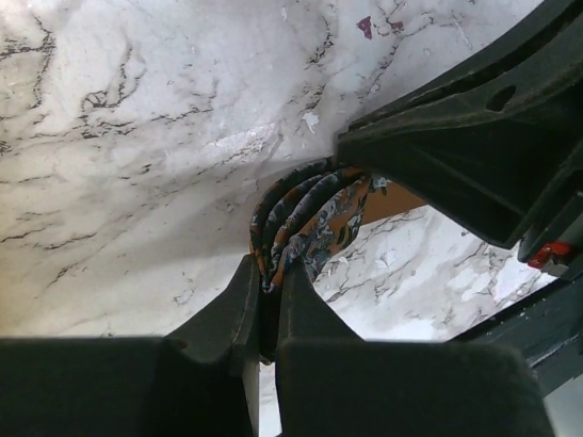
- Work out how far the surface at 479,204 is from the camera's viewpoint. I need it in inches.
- 6.4 inches.
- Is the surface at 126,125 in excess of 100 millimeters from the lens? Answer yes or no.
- Yes.
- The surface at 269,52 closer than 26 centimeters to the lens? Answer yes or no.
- Yes.
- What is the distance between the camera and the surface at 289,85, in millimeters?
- 171 millimeters.
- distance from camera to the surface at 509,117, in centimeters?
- 12.3 centimeters.
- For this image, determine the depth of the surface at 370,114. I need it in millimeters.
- 175 millimeters.
